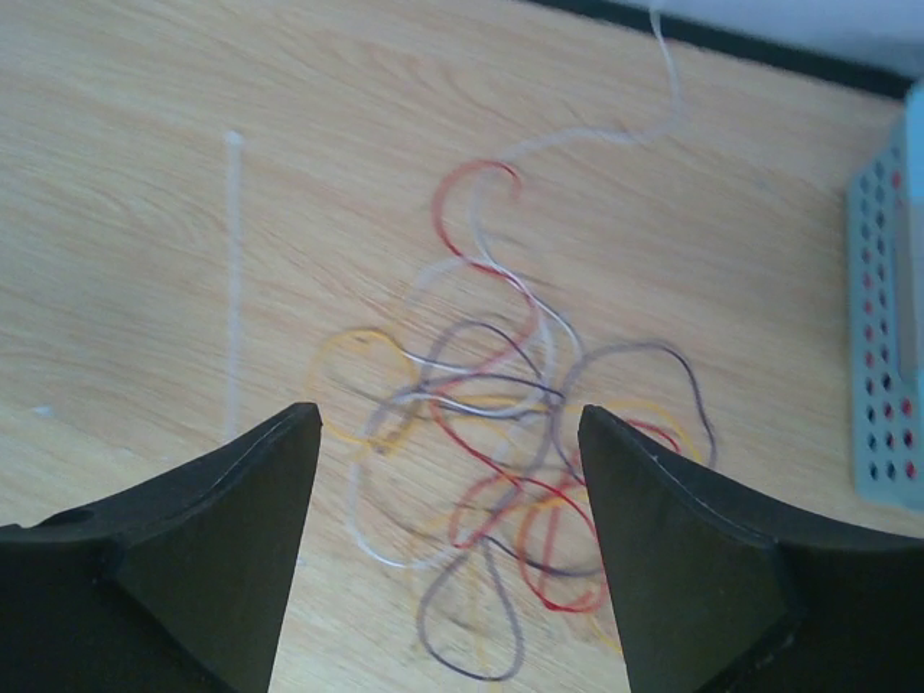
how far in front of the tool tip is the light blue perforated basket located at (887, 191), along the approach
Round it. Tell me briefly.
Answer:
Roughly 0.17 m ahead of the tips.
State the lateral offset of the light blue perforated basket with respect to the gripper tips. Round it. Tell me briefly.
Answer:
Approximately 0.23 m to the right.
